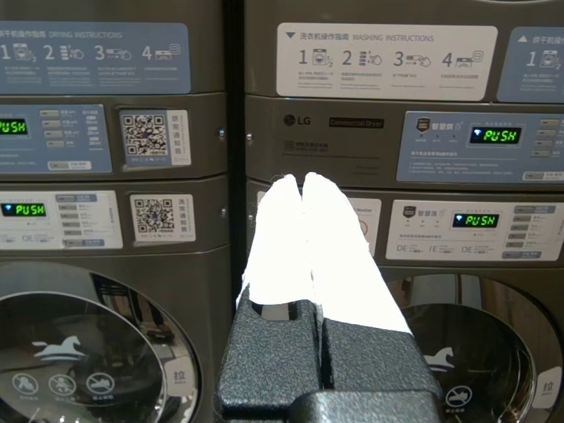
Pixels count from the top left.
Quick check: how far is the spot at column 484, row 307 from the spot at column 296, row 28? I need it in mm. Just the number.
572
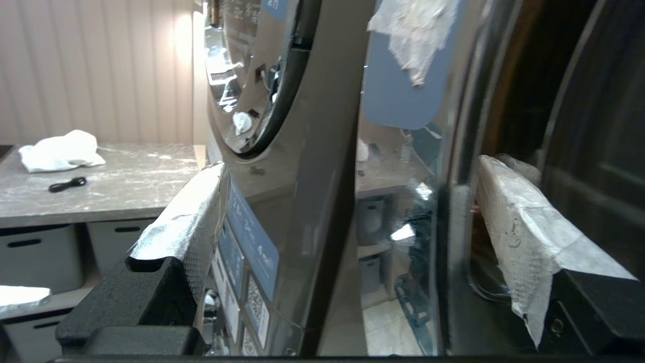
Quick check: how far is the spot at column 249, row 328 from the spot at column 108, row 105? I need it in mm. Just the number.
1172
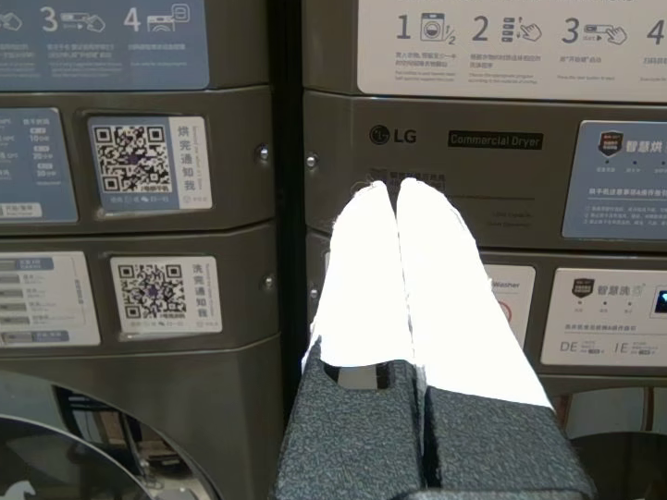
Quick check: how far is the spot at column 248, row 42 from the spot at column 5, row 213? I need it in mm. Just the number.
267
